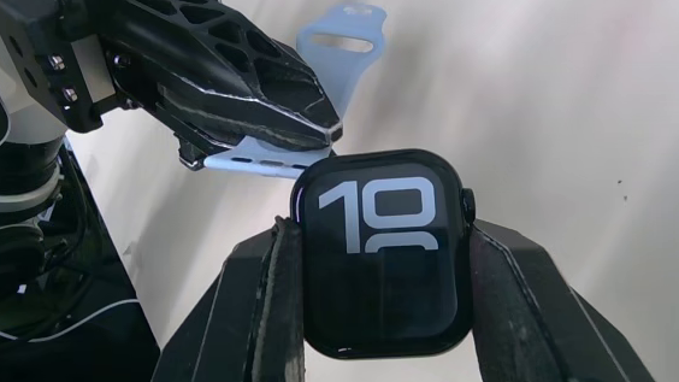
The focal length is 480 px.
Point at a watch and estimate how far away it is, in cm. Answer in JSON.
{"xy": [384, 256], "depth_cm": 9.2}
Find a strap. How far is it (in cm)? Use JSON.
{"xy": [342, 37], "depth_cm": 15.8}
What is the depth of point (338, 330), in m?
0.090
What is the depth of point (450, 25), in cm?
18.1
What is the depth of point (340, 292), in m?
0.092
